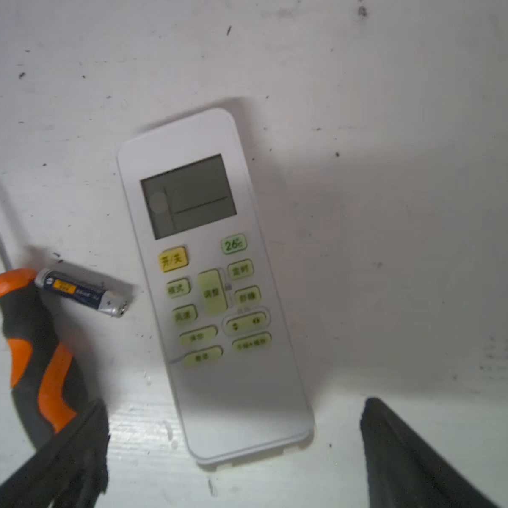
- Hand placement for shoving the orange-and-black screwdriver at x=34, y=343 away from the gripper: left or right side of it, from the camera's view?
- Right.
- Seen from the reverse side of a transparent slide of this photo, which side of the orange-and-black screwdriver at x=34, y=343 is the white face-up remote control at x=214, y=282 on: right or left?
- Left.
